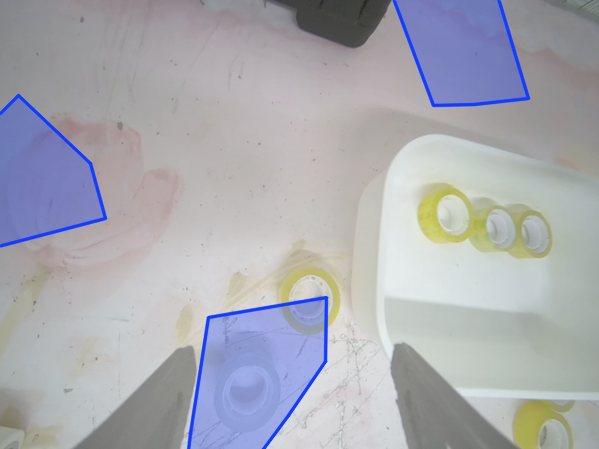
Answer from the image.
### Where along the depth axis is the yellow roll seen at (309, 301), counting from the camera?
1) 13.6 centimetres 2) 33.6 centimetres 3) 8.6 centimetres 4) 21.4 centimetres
4

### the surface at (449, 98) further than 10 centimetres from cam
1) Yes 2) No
1

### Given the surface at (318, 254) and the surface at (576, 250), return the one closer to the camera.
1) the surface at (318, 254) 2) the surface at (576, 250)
1

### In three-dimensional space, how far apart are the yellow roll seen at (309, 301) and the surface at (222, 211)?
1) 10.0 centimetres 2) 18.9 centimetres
1

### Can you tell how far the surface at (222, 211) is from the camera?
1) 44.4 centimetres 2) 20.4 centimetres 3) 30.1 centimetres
2

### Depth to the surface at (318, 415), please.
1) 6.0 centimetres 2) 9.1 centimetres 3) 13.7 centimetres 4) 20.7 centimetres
4

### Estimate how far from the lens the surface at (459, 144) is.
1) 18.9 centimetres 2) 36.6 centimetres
1

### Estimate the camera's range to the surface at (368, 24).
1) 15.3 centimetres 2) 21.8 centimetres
2

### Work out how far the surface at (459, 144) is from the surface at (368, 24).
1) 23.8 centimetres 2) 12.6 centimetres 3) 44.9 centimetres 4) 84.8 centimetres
2

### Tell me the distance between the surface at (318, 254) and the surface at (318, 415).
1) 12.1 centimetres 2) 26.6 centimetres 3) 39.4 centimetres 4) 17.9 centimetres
1

